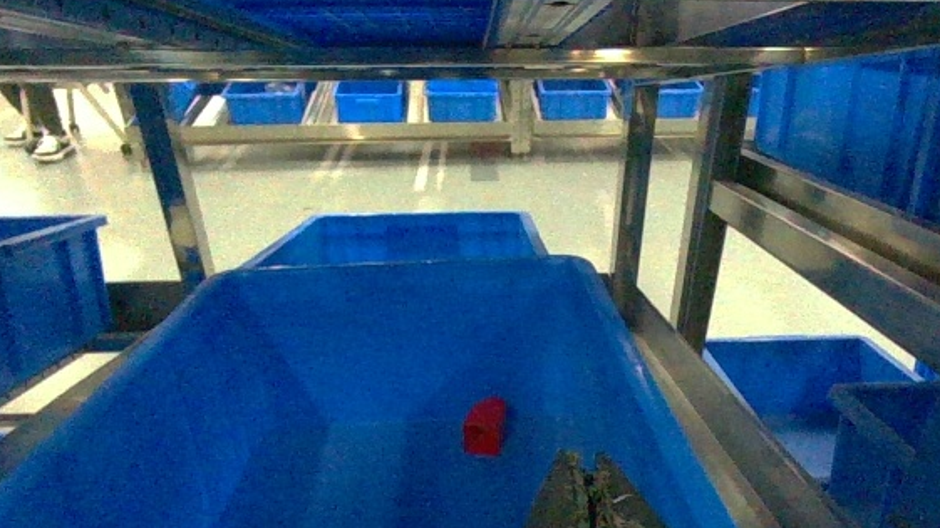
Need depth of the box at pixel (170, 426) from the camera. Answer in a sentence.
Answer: The box at pixel (170, 426) sits 46.0 centimetres from the camera.
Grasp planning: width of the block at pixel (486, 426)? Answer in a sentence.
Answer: Edge to edge, the block at pixel (486, 426) spans 4.0 centimetres.
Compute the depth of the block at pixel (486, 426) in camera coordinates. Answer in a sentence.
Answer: The camera is separated from the block at pixel (486, 426) by 60.6 centimetres.
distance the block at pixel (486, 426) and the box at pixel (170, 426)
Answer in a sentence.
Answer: From the block at pixel (486, 426) to the box at pixel (170, 426) it is 25.7 centimetres.
